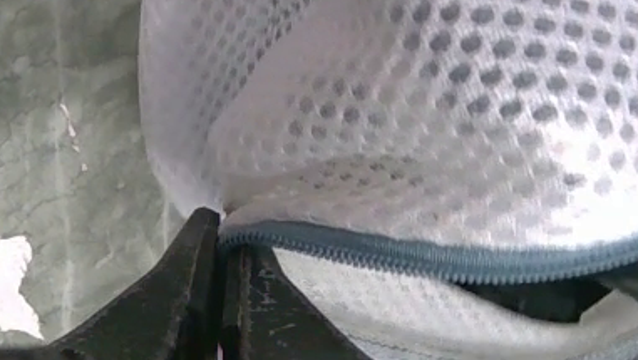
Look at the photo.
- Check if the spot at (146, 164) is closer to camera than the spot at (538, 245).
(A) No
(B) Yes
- A
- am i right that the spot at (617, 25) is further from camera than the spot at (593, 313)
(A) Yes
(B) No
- B
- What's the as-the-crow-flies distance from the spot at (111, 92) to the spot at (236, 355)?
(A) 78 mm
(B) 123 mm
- B
